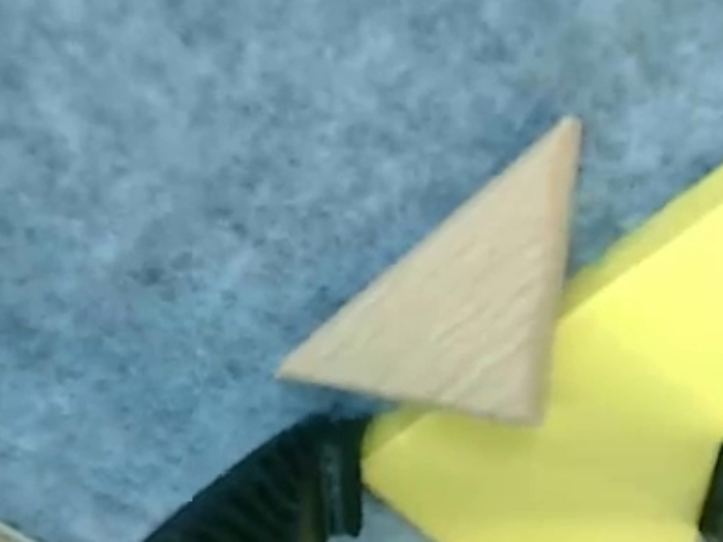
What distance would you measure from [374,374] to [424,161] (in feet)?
0.083

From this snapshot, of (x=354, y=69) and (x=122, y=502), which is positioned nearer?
(x=354, y=69)

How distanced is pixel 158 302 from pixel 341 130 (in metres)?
0.033

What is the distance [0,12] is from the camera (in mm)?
92

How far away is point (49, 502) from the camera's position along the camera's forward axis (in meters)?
0.127

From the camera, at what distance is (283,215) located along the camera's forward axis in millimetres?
102

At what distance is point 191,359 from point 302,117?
0.123 ft

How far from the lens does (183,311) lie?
110 mm

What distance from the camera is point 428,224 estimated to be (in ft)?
0.333

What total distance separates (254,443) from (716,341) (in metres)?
0.064

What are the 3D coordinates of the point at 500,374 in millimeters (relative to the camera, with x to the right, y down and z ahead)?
(15, 11, 91)

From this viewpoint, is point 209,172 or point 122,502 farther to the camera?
point 122,502

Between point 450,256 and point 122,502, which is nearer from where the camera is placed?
point 450,256

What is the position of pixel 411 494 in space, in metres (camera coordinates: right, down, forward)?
(0.007, 0.030, 0.111)

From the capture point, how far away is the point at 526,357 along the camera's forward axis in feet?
0.296

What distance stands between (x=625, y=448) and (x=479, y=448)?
0.061 ft

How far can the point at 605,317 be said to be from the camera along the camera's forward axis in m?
0.096

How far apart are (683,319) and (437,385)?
0.030m

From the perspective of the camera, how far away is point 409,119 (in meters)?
0.095

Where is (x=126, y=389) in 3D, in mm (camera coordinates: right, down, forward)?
(-31, 16, 116)

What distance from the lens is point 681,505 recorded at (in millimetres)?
107
